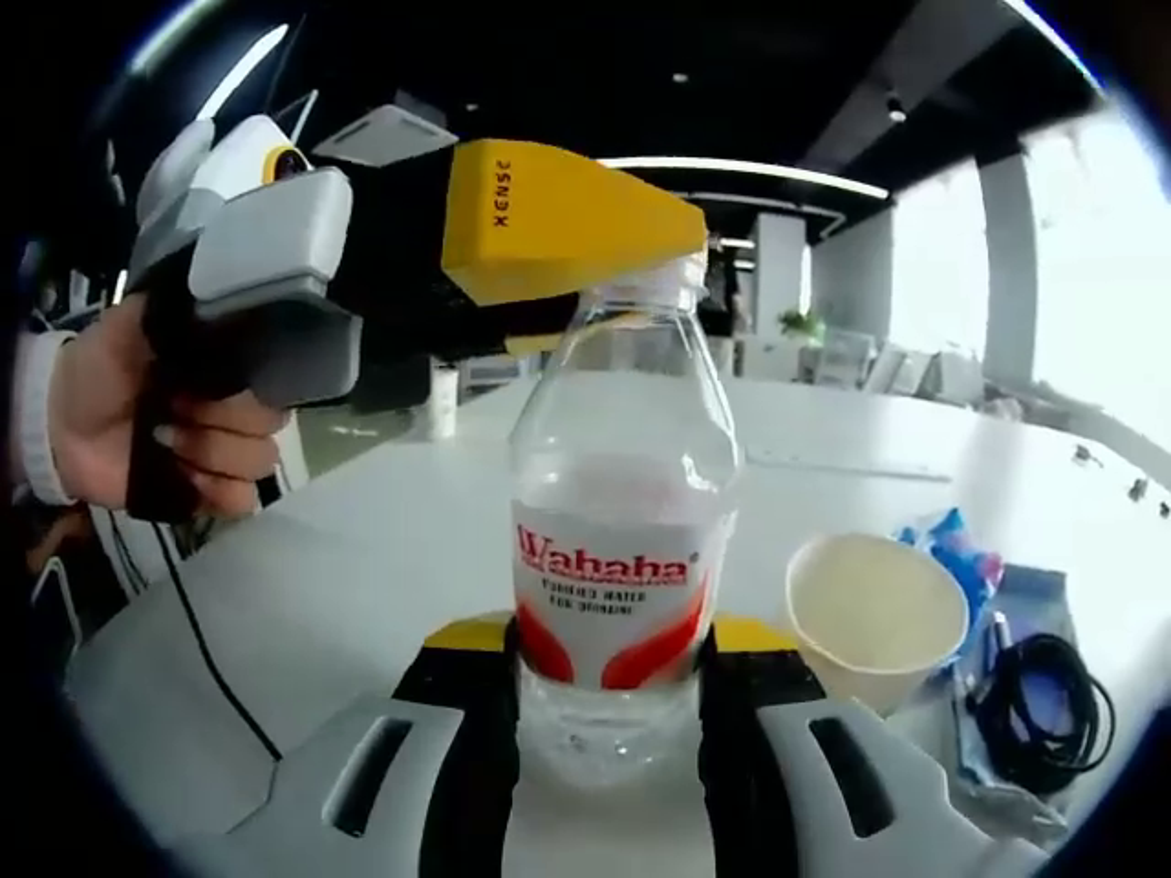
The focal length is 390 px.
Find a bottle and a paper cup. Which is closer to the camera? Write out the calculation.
Bottle: at (624, 438), depth ≈ 7.0 cm
Paper cup: at (875, 608), depth ≈ 11.4 cm
Compare the depths: 7.0 < 11.4
Answer: bottle
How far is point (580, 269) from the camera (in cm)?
5.7
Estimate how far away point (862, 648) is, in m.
0.12
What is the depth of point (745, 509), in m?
0.30
